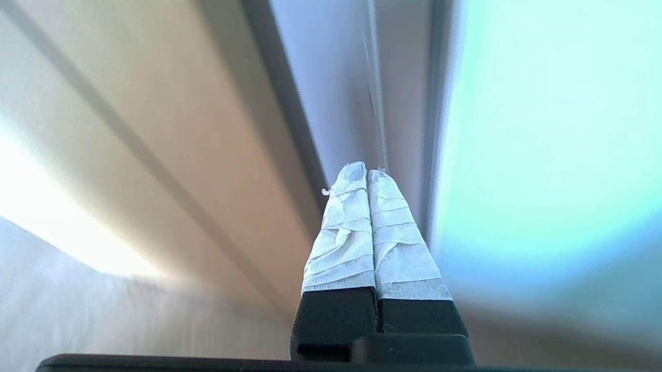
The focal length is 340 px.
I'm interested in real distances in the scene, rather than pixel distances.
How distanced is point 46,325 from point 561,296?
134.1cm

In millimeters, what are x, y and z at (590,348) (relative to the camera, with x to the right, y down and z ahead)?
(539, 330, 697)

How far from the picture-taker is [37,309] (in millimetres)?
997

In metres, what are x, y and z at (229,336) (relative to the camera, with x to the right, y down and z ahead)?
(-0.253, 0.364, 0.839)

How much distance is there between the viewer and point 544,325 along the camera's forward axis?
0.736 meters

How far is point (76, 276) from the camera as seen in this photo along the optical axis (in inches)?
40.86

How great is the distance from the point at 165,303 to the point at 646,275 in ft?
3.478

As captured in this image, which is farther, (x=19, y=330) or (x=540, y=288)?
(x=19, y=330)

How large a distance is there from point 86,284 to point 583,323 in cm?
130.9

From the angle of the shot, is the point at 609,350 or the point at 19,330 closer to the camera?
the point at 609,350

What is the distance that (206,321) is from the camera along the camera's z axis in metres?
0.871

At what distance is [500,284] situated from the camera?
0.736 m

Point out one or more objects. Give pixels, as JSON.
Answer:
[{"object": "tan wooden door", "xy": [170, 128]}]

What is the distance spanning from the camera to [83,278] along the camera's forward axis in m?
1.027

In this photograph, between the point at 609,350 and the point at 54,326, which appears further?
the point at 54,326

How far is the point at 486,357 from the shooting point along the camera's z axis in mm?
723

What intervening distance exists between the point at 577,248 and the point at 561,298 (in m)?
0.212

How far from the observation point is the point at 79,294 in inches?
39.27
